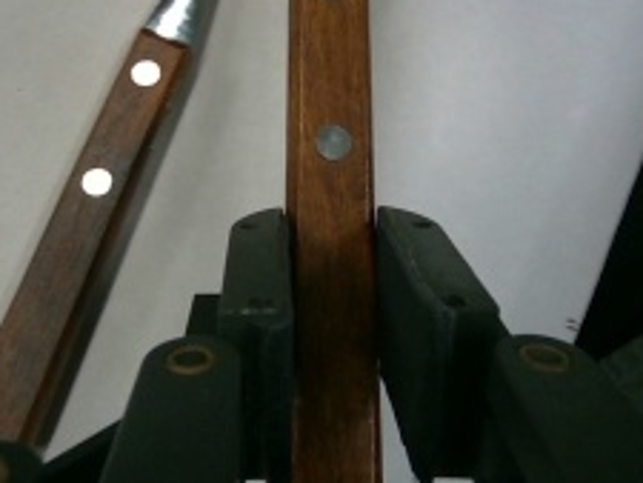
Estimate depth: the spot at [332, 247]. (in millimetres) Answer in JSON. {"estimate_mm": 87}
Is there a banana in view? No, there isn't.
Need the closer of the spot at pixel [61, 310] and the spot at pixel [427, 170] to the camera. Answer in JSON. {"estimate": "spot at pixel [61, 310]"}
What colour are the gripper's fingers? The gripper's fingers are a dark greenish black.
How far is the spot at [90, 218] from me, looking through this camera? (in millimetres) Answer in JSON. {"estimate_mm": 131}
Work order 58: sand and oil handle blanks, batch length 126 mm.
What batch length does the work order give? The work order gives a batch length of 126 mm.
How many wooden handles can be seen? Two wooden handles.
